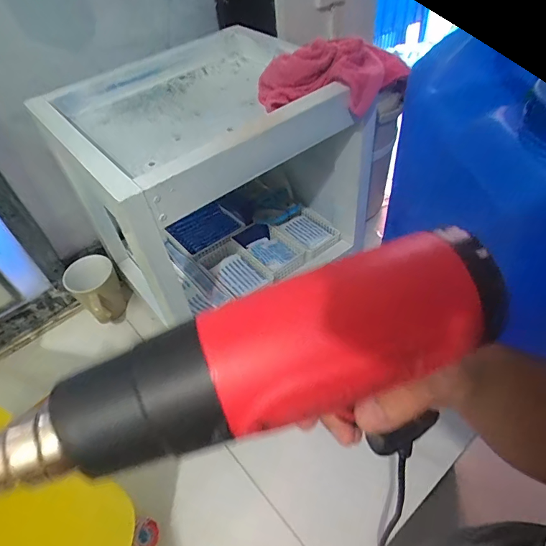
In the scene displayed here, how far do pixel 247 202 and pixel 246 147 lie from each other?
0.309 meters

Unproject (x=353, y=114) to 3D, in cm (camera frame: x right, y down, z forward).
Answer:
(9.8, -19.3, 50.0)

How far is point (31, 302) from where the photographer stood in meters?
0.698

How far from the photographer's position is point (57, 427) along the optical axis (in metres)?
0.181

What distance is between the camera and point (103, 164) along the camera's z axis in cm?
41.3

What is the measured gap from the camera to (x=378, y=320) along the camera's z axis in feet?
0.658

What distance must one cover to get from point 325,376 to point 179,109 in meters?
0.484

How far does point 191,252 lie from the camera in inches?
28.33

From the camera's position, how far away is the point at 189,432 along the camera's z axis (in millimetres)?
187

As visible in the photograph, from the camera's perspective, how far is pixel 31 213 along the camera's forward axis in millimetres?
671

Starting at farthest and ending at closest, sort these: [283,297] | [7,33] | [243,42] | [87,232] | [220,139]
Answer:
1. [87,232]
2. [243,42]
3. [7,33]
4. [220,139]
5. [283,297]

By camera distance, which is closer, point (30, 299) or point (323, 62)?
point (323, 62)

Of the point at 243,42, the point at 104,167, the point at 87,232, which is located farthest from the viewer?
the point at 87,232

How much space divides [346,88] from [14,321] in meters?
0.641

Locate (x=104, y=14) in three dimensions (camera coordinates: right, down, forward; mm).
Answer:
(-244, -374, 594)

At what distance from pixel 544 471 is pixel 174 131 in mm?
530

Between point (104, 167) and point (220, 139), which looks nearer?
point (104, 167)

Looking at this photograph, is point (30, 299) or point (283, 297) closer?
point (283, 297)

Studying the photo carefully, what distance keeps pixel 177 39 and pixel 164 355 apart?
63.7 cm

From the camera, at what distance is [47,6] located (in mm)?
542

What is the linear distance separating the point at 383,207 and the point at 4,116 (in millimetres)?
721

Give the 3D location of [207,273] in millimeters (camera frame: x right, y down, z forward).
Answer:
(-106, 1, 663)

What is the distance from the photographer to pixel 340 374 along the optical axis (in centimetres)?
18.4
